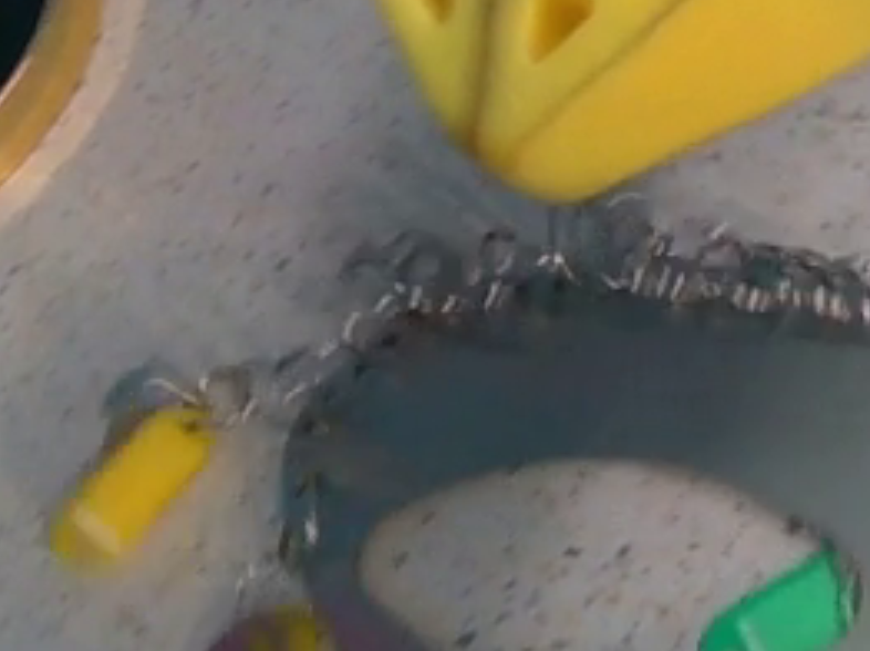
From the camera's view, which side of the green tag @ <788, 619> faces away from the yellow key @ <161, 453>, left or right, so a sideways reach there won't hit the yellow key @ <161, 453>?
right

Looking through the camera, which side of the yellow key @ <161, 453> does the green tag @ <788, 619> sit on, left or right?
right

